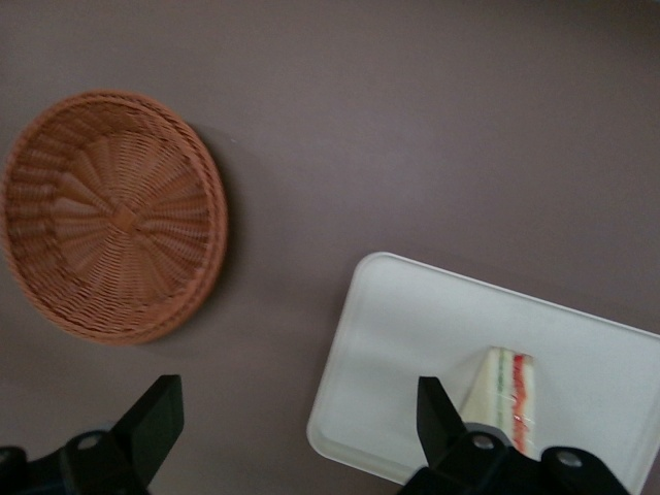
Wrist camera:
For this image, determine the depth of the spot at pixel (326, 305). [mm] Tell me briefly. -> The spot at pixel (326, 305) sits 486 millimeters from the camera.
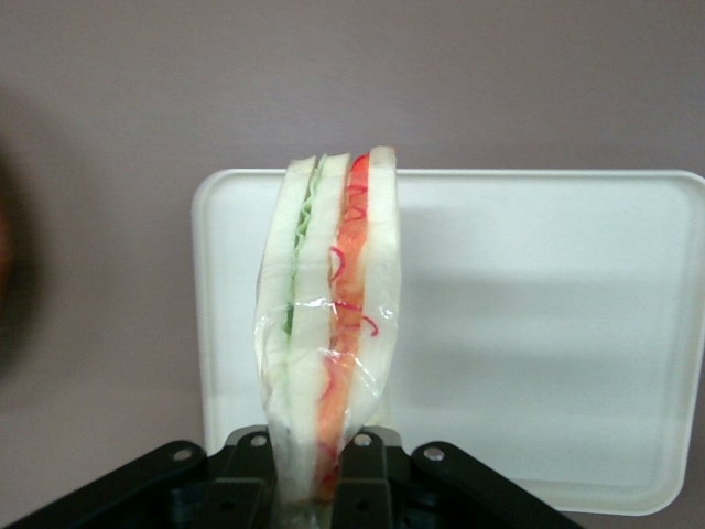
For this image, determine the depth of the spot at pixel (308, 452). [mm] Tell me briefly. -> The spot at pixel (308, 452) sits 116 millimeters from the camera.
